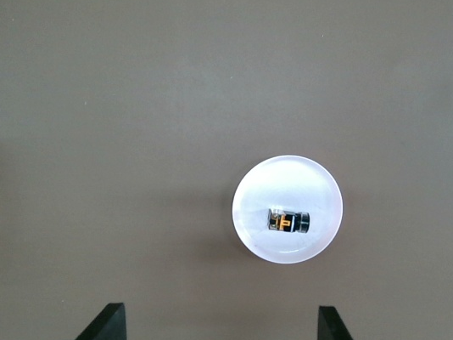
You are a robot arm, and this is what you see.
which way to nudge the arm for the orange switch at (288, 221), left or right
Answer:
right
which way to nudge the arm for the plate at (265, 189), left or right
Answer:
right
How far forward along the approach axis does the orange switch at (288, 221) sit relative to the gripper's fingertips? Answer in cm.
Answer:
~37.1cm
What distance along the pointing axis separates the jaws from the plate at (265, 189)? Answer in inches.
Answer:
~15.8in
